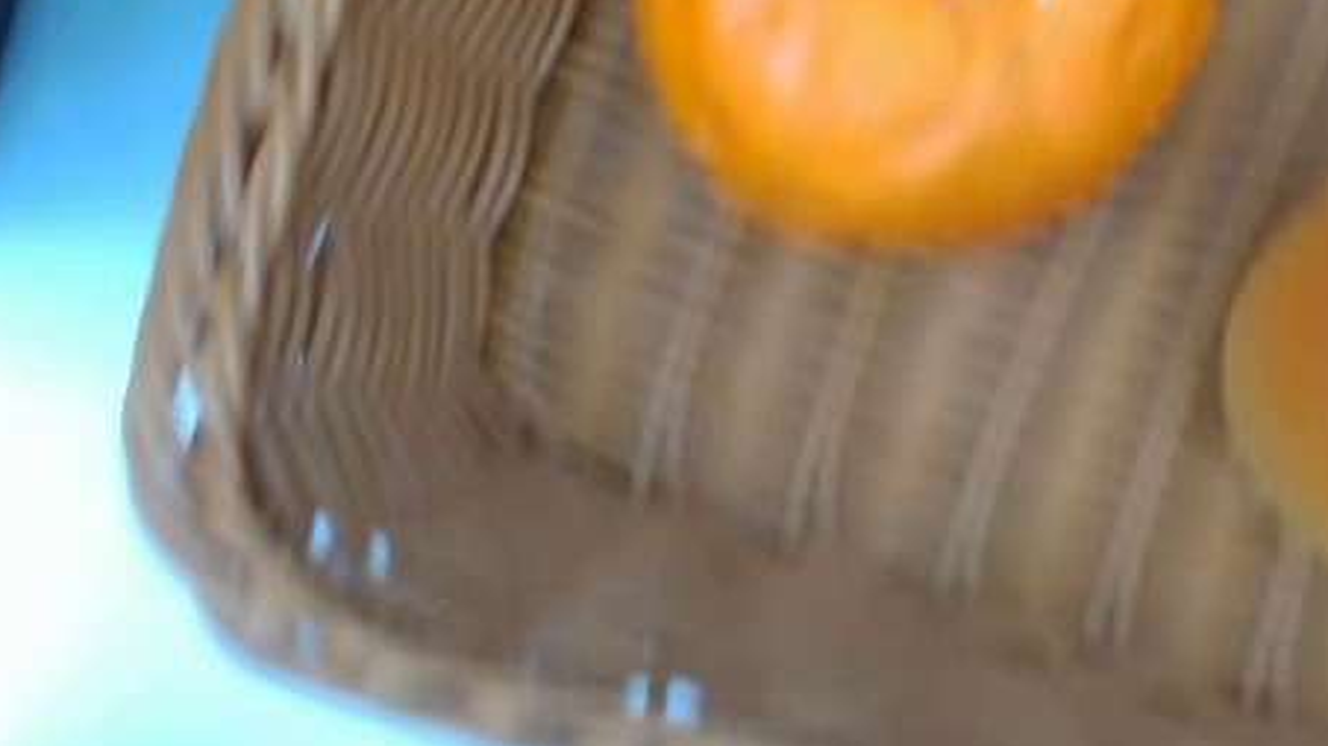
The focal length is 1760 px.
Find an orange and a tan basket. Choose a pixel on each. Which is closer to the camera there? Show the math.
Orange: at (921, 30), depth: about 23.8 cm
Tan basket: at (874, 556), depth: about 29.1 cm
Depths: 23.8 < 29.1
Closer to the camera: orange
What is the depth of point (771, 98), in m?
0.242
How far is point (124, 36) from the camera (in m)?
0.288
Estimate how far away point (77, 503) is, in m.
0.285
